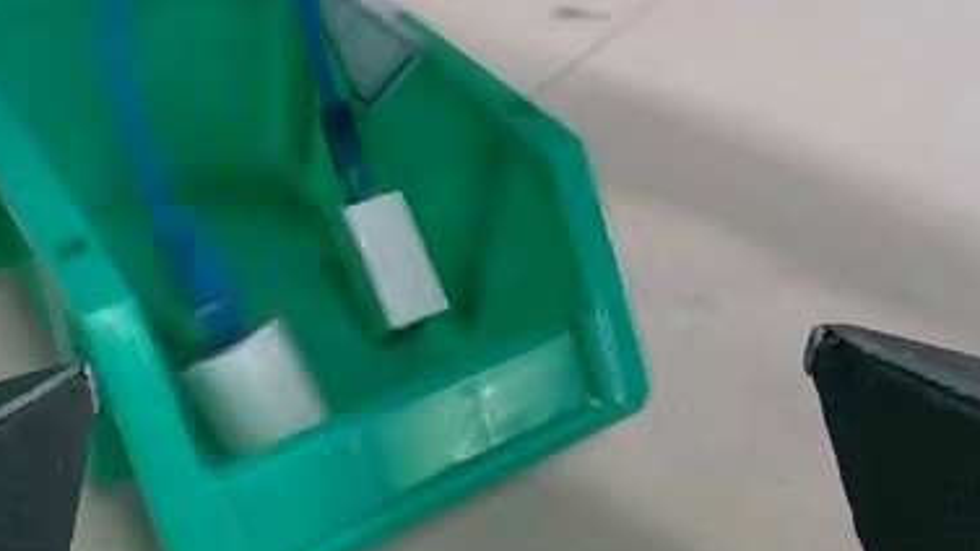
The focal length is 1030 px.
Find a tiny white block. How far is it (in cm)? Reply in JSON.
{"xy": [409, 292], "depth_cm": 27.9}
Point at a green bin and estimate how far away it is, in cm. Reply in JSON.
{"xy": [445, 406], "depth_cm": 22.1}
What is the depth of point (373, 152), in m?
0.293
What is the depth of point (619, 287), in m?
0.240
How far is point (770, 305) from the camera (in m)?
0.308
